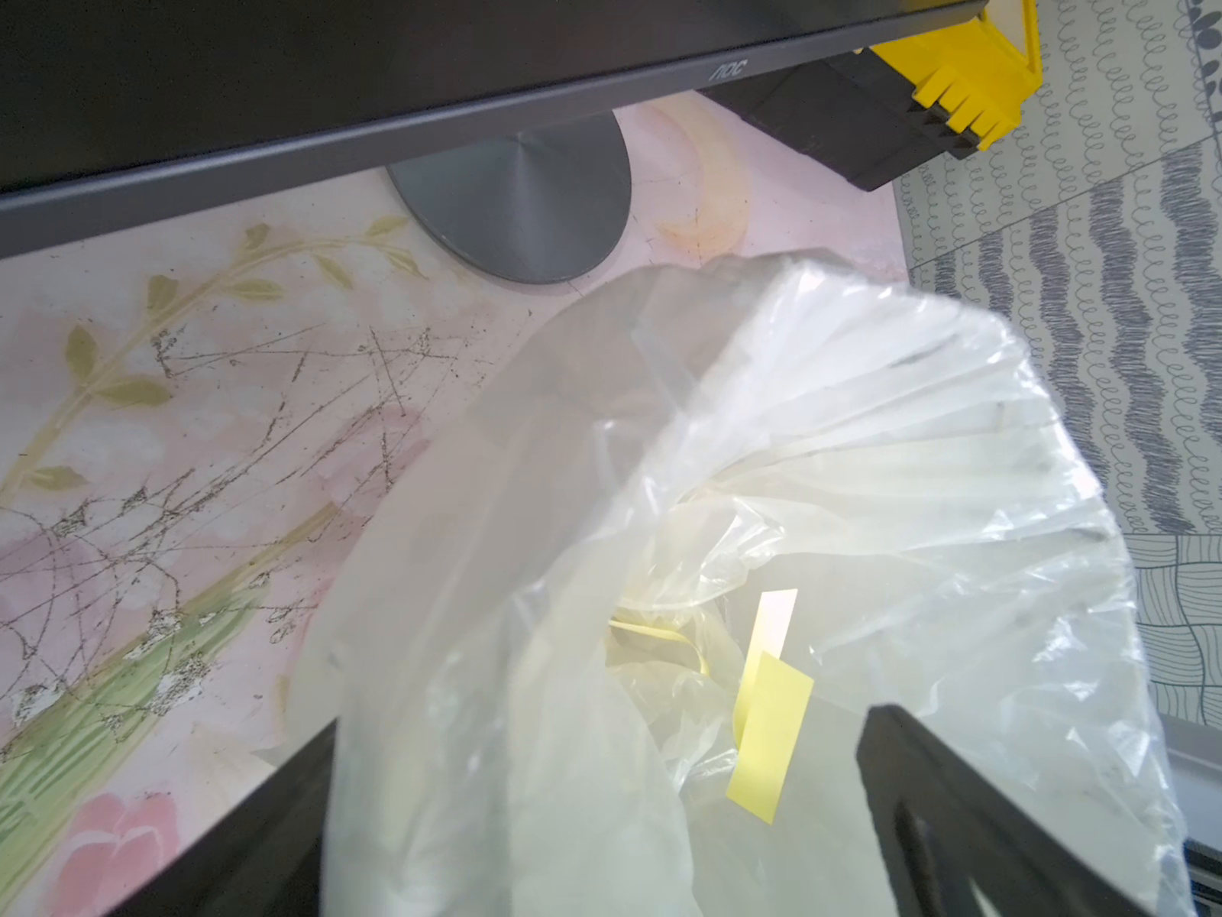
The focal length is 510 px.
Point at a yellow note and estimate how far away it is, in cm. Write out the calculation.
Location: (779, 692)
Edges: (742, 805), (784, 663)
Span in pixels = sqrt((784 - 742)^2 + (805 - 663)^2) = 148 px
True span ≈ 5.8 cm
Distance = focal length * true span / span in pixels = 510 * 5.8 / 148 = 20.0 cm
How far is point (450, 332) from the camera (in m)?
0.352
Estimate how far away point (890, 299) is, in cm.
12.2
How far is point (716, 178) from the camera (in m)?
0.482
